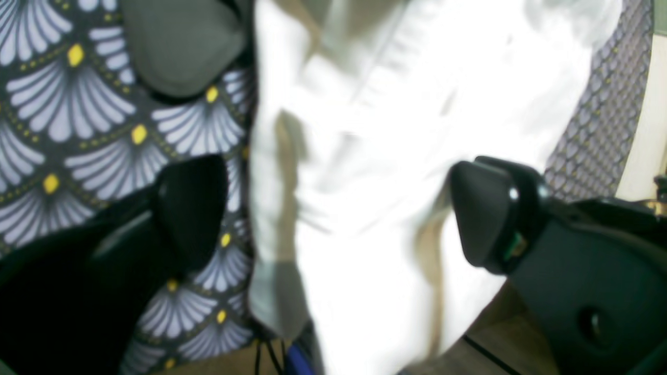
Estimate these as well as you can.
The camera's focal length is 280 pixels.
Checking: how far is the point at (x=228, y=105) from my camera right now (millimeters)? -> 106
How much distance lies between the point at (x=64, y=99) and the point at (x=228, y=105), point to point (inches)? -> 1.8
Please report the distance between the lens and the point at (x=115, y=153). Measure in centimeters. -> 9.1
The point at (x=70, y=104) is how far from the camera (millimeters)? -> 83
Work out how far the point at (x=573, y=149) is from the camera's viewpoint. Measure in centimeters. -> 31.1
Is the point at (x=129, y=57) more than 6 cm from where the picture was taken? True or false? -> true
